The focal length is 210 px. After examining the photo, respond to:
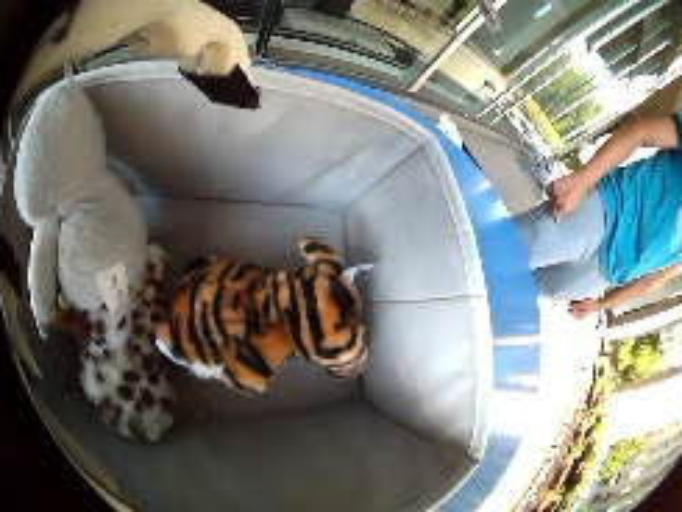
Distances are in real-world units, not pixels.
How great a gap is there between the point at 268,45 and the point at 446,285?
1.472 metres

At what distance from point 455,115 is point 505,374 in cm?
233.0

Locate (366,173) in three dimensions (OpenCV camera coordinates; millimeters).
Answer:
(20, -68, 166)

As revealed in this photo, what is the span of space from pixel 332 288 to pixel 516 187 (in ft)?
10.571

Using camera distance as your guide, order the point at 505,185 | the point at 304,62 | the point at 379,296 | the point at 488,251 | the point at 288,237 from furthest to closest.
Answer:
1. the point at 505,185
2. the point at 304,62
3. the point at 488,251
4. the point at 288,237
5. the point at 379,296

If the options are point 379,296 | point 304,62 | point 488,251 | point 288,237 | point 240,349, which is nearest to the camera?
point 240,349

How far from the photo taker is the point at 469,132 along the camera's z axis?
1956 millimetres

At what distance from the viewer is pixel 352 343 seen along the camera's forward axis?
0.440 ft

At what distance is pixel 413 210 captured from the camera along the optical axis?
0.145 m

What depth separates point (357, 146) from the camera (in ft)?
0.430

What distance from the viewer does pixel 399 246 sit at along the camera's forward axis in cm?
16.2

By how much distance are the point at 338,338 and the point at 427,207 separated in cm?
10.4

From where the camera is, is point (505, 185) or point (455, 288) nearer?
point (455, 288)

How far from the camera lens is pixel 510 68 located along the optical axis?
1582mm

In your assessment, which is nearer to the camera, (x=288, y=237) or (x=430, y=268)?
(x=430, y=268)

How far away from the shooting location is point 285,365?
19.0 centimetres

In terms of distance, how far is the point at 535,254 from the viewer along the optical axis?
0.468m

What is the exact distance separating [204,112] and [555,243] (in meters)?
0.752

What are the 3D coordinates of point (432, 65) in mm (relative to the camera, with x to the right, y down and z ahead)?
(657, -1419, 1064)

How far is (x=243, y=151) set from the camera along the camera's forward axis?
0.130 metres

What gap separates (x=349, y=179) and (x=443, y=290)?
0.391 ft

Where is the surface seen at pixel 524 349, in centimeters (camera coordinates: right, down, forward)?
(43.6, 25.3, 37.8)

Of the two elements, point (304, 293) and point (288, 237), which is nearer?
point (304, 293)
